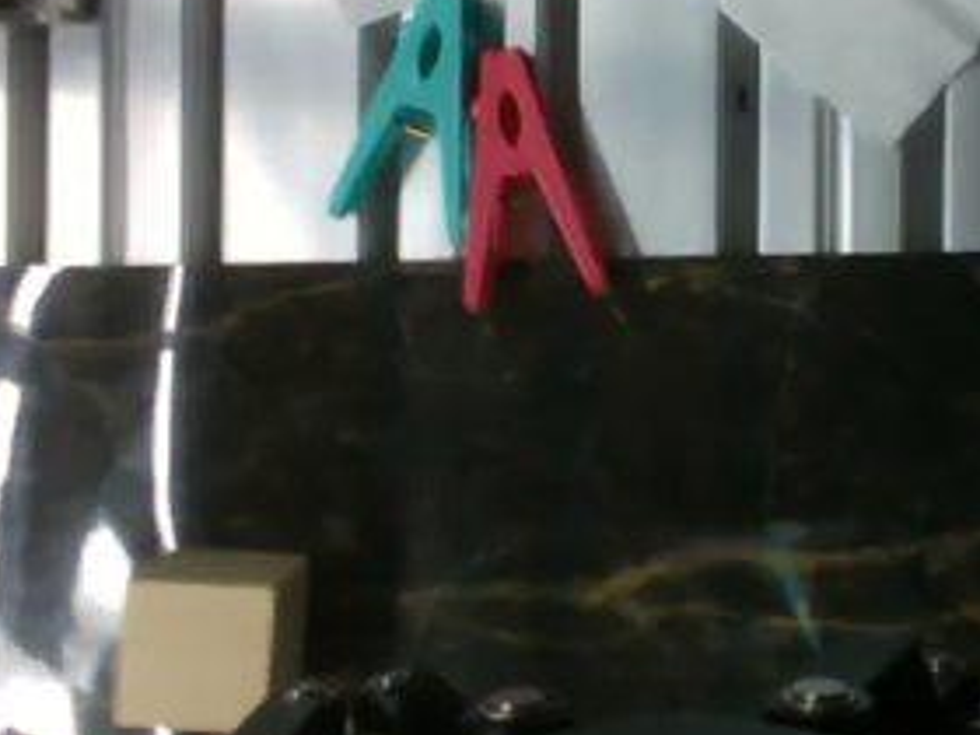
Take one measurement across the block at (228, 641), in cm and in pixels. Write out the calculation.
Actual size ≈ 3.6 cm
Edge pixels: (123, 636), (301, 646)
Size in the image = √((301 − 123)² + (646 − 636)²) = 178 px
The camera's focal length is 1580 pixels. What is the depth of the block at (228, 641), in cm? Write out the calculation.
Distance = focal length × actual size ÷ size in the image = 1580 × 3.6 ÷ 178 = 32.0 cm
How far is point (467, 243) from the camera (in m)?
0.340
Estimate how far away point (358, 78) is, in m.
0.351
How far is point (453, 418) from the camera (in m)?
0.348
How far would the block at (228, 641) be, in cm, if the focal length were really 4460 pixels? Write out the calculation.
Distance = focal length × actual size ÷ size in the image = 4460 × 3.6 ÷ 178 = 90.2 cm
